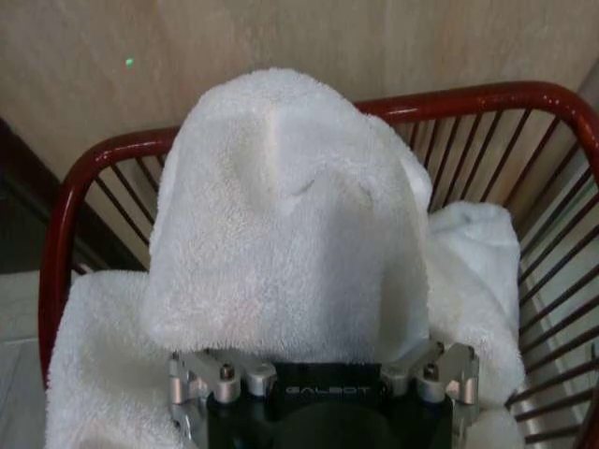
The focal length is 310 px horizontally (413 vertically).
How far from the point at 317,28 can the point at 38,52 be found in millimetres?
203

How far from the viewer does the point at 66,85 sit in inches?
9.29

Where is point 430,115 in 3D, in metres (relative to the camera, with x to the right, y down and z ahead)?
(0.102, -0.068, 0.240)

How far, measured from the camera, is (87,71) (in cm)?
22.9

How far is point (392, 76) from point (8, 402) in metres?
0.729

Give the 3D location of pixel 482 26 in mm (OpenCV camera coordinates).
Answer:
(137, -116, 227)

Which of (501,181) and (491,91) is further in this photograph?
(501,181)

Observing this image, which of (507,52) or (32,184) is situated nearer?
(507,52)

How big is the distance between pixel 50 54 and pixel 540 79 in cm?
39.2

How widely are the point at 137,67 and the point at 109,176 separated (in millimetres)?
82

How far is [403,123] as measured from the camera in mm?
245

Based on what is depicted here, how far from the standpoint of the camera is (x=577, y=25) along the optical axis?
0.751 ft

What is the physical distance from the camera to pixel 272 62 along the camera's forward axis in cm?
23.5

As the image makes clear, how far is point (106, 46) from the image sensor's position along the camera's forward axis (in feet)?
0.713

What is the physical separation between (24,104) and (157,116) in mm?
103

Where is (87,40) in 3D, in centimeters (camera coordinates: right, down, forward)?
(-15.4, -10.1, 21.4)

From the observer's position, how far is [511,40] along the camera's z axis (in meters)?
0.236

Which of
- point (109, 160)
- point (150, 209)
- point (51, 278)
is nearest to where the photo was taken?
point (51, 278)

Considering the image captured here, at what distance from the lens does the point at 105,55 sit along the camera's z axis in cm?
22.2

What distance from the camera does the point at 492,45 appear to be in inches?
9.37

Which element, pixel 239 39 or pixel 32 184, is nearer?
pixel 239 39

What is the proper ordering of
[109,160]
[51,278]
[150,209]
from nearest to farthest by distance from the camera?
[51,278], [109,160], [150,209]
